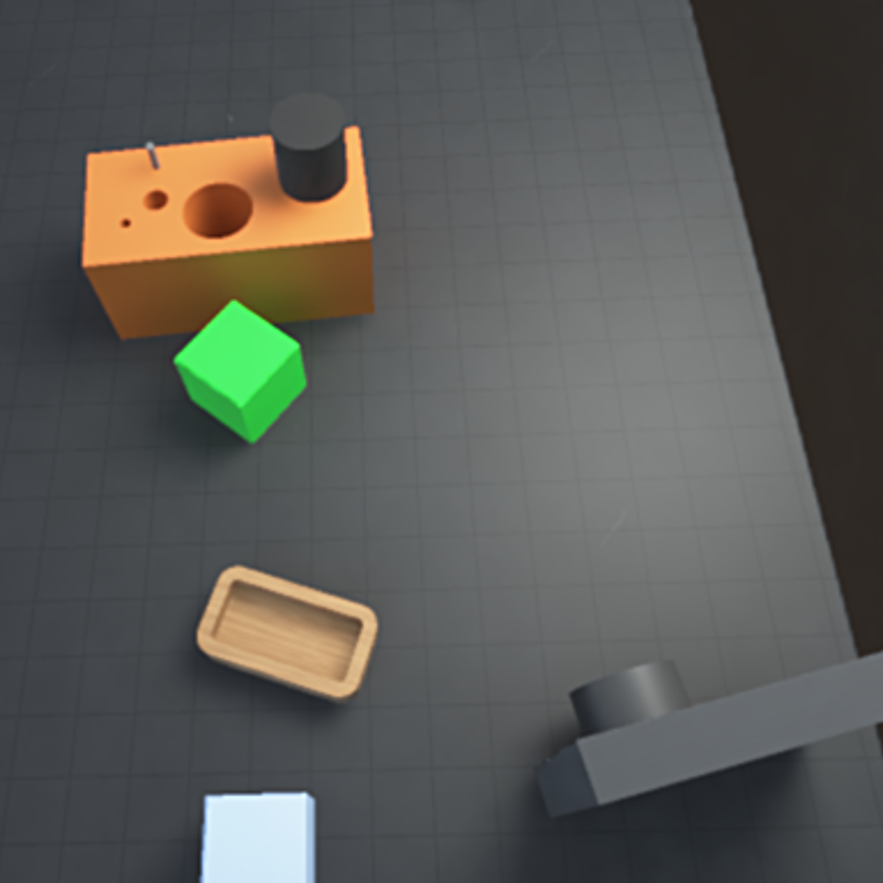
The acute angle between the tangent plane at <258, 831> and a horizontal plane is 0 deg.
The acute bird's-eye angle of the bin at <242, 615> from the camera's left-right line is 16 deg.
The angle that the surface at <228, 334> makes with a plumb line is 90 deg.
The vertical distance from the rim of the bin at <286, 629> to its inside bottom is 0.011m.
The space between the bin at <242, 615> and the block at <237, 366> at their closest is 0.072m.
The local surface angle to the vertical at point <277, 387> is 1 deg.
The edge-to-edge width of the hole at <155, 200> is 0.014m.
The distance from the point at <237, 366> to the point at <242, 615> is 0.122m.
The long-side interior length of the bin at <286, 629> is 0.066m.
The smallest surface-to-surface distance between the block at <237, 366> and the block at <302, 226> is 0.012m.
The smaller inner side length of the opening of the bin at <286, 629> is 0.031m.
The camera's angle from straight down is 25 deg.
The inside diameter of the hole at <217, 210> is 0.036m.
